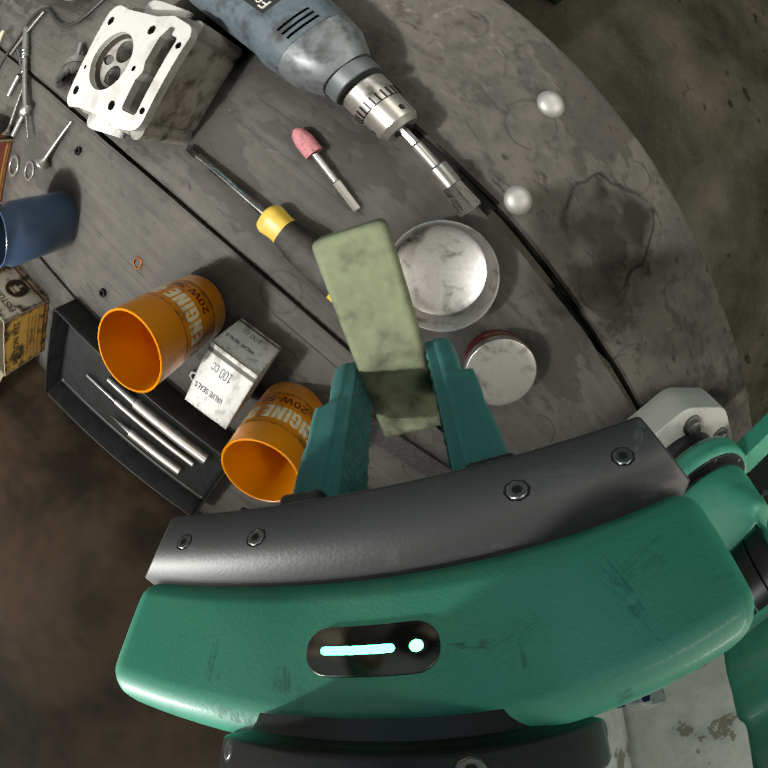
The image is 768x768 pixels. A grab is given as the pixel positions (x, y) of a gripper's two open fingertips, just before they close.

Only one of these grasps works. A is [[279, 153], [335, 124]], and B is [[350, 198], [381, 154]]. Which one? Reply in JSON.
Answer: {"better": "A", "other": "finger_hits_object"}

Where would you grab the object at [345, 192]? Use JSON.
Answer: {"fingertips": [[313, 179], [342, 159]]}

